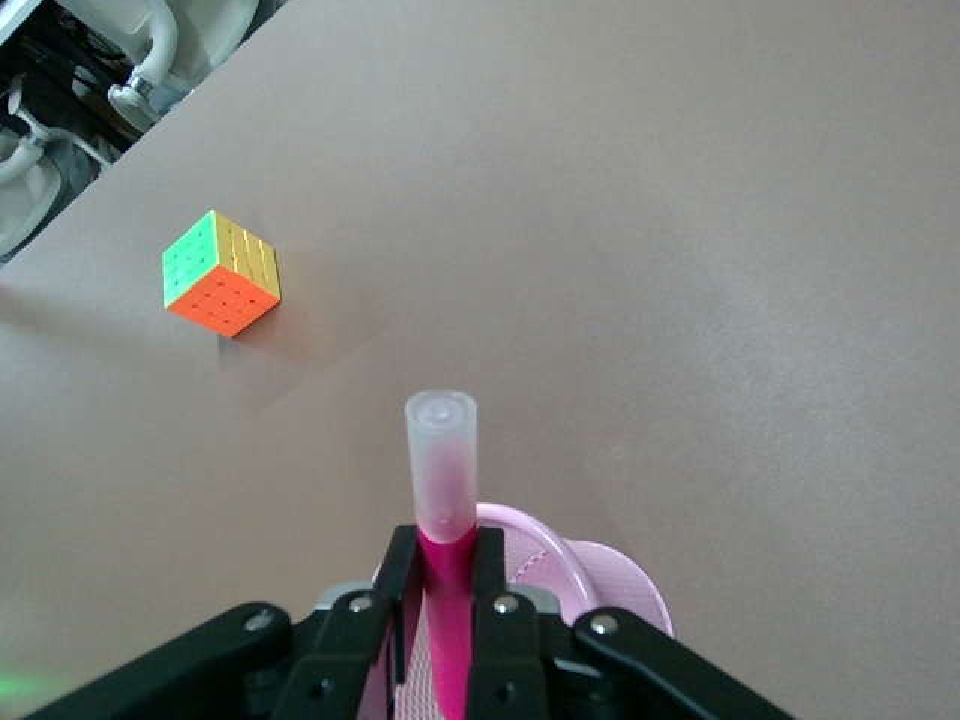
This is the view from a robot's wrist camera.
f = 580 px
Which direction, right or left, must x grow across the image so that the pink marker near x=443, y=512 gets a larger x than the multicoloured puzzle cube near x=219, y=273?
right
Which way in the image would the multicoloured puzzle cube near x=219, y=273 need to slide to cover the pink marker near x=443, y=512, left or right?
right
